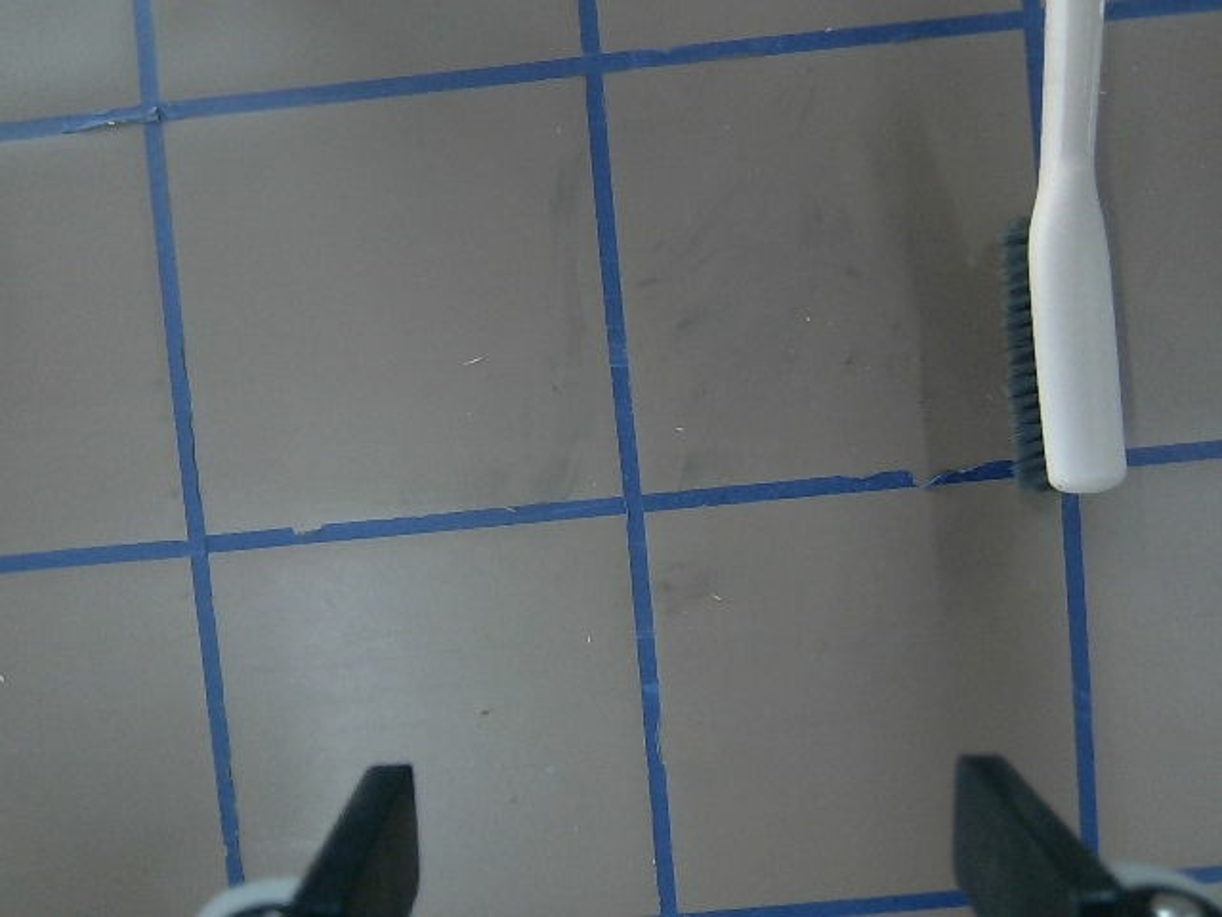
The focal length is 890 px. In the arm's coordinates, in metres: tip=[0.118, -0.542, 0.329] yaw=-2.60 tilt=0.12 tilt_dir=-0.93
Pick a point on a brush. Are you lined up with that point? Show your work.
Brush: at (1058, 266)
Spot straight below the gripper: (650, 574)
Error right in the image ≈ 0.195 m
Error up in the image ≈ 0.150 m
Image right, in the arm's axes = (cos(yaw), sin(yaw)) = (cos(-2.60), sin(-2.60)) = (-0.857, -0.516)
Image up, in the arm's axes = (-sin(yaw), cos(yaw)) = (0.516, -0.857)
Move = error right × image right + error up × image up = 0.195 × (-0.857, -0.516) + 0.150 × (0.516, -0.857) = (-0.090, -0.229) m
Goal = tip + move = (0.118, -0.542) + (-0.090, -0.229) = (0.028, -0.771) m
Distance to move = √((-0.090)² + (-0.229)²) = 0.246 m
Lined up (within 0.02 m)? 0.246 ≥ 0.02, so no
